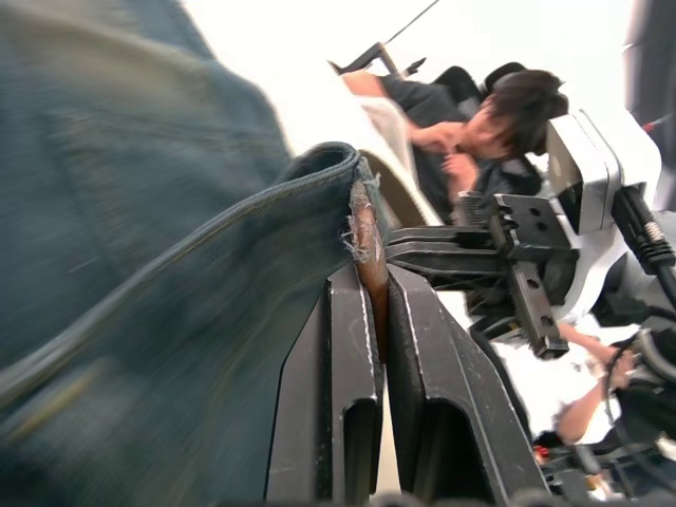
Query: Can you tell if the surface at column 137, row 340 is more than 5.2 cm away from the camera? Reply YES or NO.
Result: YES
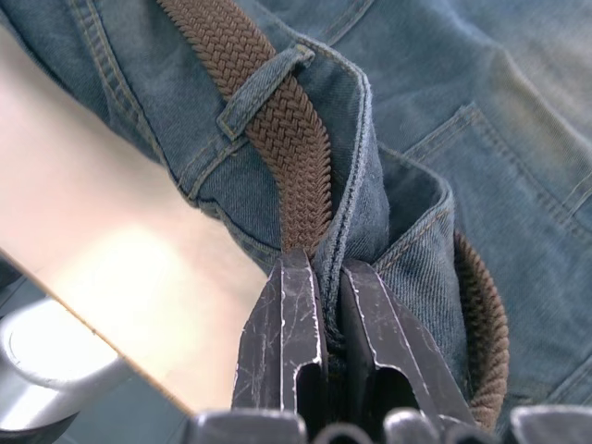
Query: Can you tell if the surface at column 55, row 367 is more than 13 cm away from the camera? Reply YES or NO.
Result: YES
